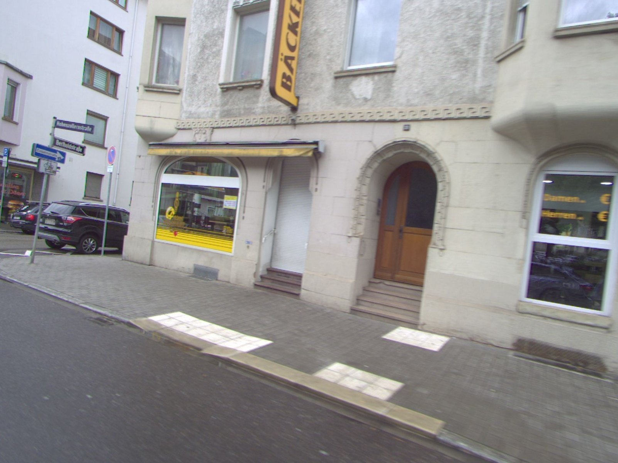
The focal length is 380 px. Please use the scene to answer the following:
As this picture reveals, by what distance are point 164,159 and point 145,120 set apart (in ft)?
3.55

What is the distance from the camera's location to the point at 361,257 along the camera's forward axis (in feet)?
24.6

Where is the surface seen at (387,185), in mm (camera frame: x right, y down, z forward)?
(1695, -941, 8111)

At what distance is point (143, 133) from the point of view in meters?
10.7

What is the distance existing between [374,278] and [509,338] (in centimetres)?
297

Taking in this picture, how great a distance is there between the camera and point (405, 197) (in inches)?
311

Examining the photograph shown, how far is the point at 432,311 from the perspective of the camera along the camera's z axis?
6.47 m

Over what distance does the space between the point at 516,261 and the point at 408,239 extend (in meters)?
2.29

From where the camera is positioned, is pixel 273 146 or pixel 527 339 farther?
pixel 273 146

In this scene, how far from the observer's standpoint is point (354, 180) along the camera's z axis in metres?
7.53

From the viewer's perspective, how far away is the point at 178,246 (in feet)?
33.6

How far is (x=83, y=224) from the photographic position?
12981 mm

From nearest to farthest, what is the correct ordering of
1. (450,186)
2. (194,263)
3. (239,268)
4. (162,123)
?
(450,186), (239,268), (194,263), (162,123)

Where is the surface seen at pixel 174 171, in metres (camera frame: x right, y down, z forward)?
(-3.87, -1.67, 11.23)

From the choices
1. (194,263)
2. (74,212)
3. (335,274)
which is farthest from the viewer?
(74,212)

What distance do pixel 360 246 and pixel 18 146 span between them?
21.4 metres

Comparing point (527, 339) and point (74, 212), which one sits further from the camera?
point (74, 212)

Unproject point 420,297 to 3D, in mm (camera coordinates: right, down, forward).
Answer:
(2166, 1241, 7297)

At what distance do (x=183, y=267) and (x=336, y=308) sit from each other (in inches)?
183

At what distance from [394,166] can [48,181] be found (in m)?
22.4

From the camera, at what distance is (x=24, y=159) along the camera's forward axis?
1990cm

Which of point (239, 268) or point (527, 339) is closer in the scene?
point (527, 339)

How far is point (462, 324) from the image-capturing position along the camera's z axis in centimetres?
623
